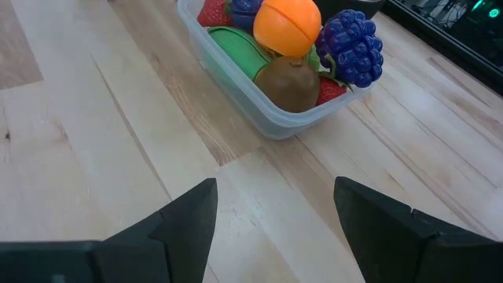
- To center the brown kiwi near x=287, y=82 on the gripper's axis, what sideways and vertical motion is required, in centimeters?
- right: 1.5cm, then up: 3.2cm
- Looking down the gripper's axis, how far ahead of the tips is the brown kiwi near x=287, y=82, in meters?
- 0.093m
